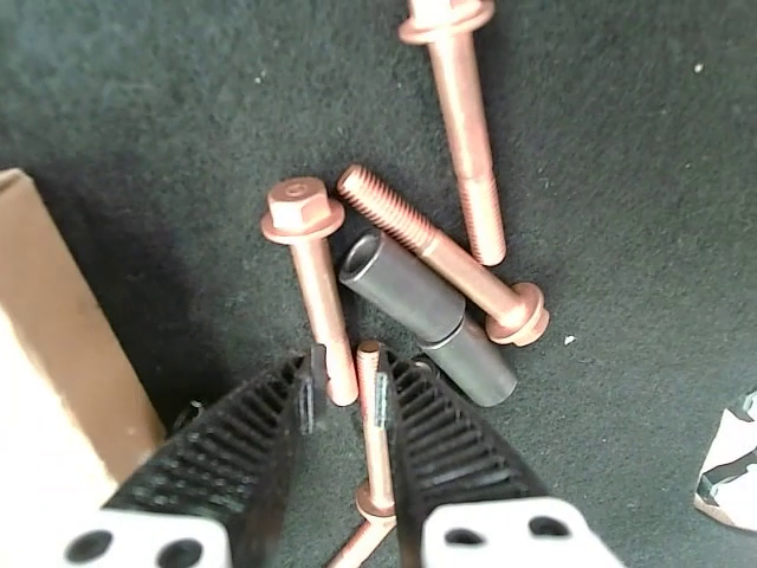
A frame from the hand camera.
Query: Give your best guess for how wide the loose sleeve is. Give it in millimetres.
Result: 20
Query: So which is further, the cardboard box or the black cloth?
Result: black cloth
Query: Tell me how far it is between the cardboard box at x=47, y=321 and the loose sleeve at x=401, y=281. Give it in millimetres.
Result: 96
